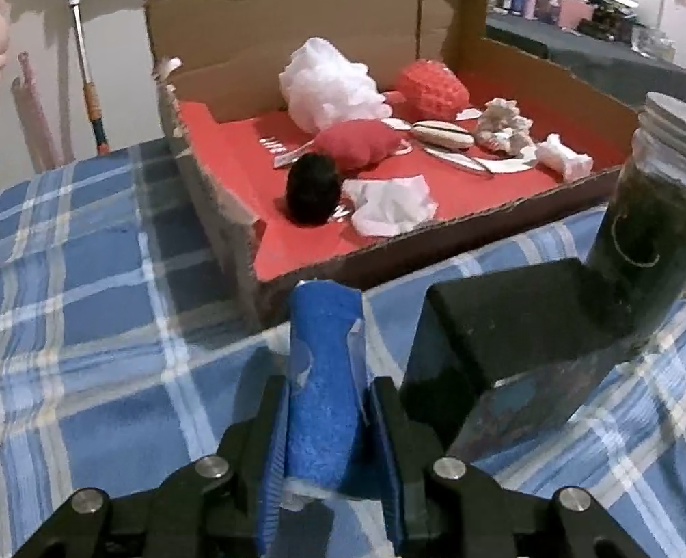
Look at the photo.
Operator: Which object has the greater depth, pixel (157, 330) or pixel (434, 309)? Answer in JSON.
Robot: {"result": "pixel (157, 330)"}
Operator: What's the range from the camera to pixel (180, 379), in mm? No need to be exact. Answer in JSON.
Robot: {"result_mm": 165}
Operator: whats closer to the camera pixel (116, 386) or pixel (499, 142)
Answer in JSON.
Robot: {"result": "pixel (116, 386)"}
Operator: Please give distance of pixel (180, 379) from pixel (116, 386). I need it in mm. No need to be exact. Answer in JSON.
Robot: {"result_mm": 32}
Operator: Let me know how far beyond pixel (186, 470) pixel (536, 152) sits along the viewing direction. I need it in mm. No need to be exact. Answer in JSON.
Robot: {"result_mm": 247}
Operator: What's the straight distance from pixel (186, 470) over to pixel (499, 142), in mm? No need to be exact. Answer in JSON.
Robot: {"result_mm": 345}
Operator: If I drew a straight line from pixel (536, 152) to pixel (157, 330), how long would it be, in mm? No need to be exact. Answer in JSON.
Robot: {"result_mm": 318}
